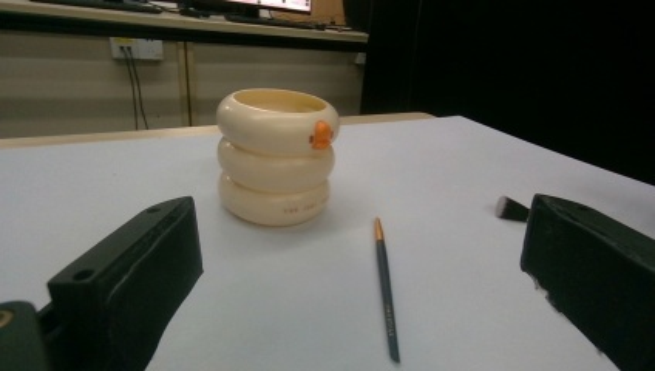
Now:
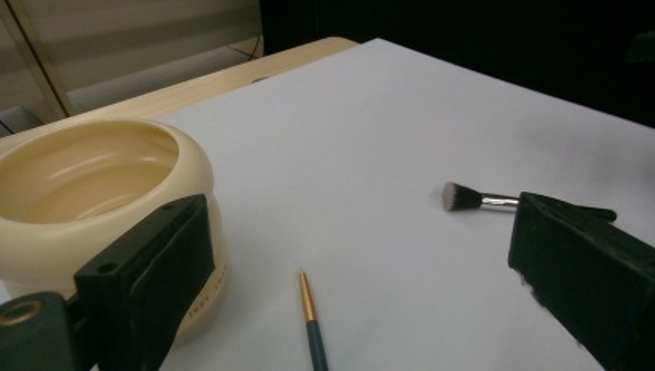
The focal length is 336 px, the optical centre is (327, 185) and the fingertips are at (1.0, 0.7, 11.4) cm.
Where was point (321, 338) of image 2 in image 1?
[385, 252]
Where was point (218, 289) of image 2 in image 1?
[320, 206]
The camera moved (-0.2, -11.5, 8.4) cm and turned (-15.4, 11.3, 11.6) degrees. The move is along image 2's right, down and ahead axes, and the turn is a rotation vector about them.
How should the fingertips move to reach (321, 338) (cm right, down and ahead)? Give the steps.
In image 1: (385, 252)
Lens distortion: small
Without the rotation = (385, 252) rotated by (15.4, -11.3, -11.6) degrees = (321, 155)
Disparity in y = 155 - 338 = -183 px
Pixels from centre = 155 - 185 = -30 px
Depth = (focal length * move down - pixels from centre * move ahead) / disparity = (336 * (-11.5) - (-30) * 8.4) / (-183) = (-3864 - (-252)) / (-183) = -3612 / (-183) = 19.7 cm
Right of the camera = (x - centre x) * depth / focal length = (321 - 327) * 19.7 / 336 = -0.4 cm
Down from the camera = (y - centre y) * depth / focal length = (338 - 185) * 19.7 / 336 = 9.0 cm
Offset = (right, down, depth) - fingertips = (-0.4, 9.0, 19.7) - (1.0, 0.7, 11.4) = (-1.4, 8.3, 8.3) cm
If I closed now, would that point be between the fingertips? no
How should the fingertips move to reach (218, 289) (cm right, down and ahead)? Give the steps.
In image 1: (320, 206)
Lens distortion: small
Without the rotation = (320, 206) rotated by (15.4, -11.3, -11.6) degrees = (247, 122)
Disparity in y = 122 - 289 = -167 px
Pixels from centre = 122 - 185 = -63 px
Depth = (focal length * move down - pixels from centre * move ahead) / disparity = (336 * (-11.5) - (-63) * 8.4) / (-167) = (-3864 - (-529.2)) / (-167) = -3334.8 / (-167) = 20.0 cm
Right of the camera = (x - centre x) * depth / focal length = (218 - 327) * 20.0 / 336 = -6.5 cm
Down from the camera = (y - centre y) * depth / focal length = (289 - 185) * 20.0 / 336 = 6.2 cm
Offset = (right, down, depth) - fingertips = (-6.5, 6.2, 20.0) - (1.0, 0.7, 11.4) = (-7.5, 5.5, 8.6) cm
If I closed now, would that point be between the fingertips? no
